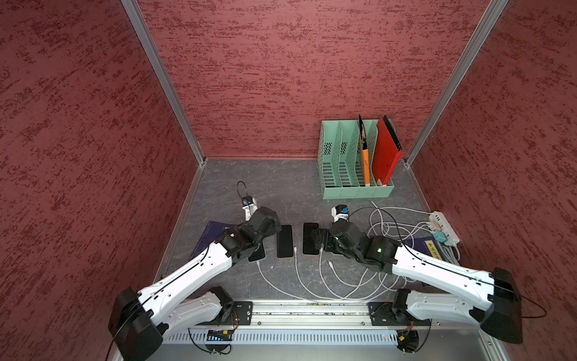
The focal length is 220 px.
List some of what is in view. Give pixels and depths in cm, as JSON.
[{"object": "white charging cable loose end", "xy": [342, 281], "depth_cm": 82.0}, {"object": "green plastic file organizer", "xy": [341, 175], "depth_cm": 115.5}, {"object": "white power strip", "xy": [452, 239], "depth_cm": 90.0}, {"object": "white charging cable", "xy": [269, 283], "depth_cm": 81.8}, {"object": "orange black book", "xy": [365, 162], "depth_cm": 89.3}, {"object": "red folder", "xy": [387, 150], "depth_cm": 93.0}]
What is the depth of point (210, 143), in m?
1.191
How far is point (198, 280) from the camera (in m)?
0.465
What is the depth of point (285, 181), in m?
1.138
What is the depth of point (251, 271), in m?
0.845
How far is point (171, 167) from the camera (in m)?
0.982
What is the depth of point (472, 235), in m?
0.837
